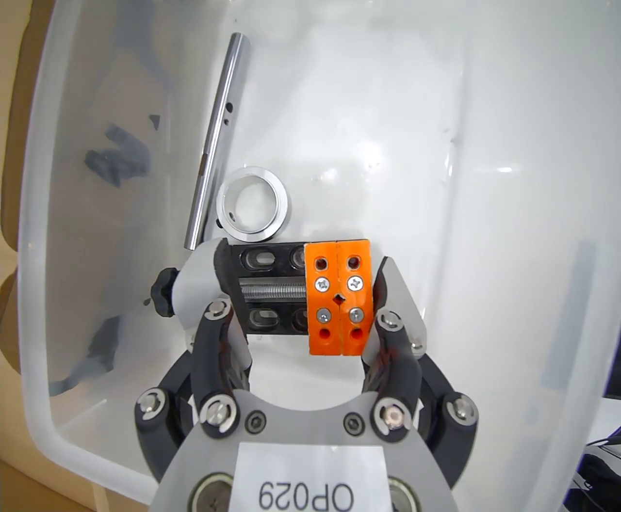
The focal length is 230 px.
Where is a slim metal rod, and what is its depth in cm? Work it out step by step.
Position in the image: (229, 91)
Edges: (191, 250), (243, 35)
Size in the image = √((243 - 191)² + (250 - 35)²) = 221 px
True size ≈ 15.8 cm
Depth = focal length × true size / size in the image = 230 × 15.8 / 221 = 16.4 cm
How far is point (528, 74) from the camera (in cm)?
13.4
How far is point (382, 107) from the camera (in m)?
0.148
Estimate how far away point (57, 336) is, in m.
0.097
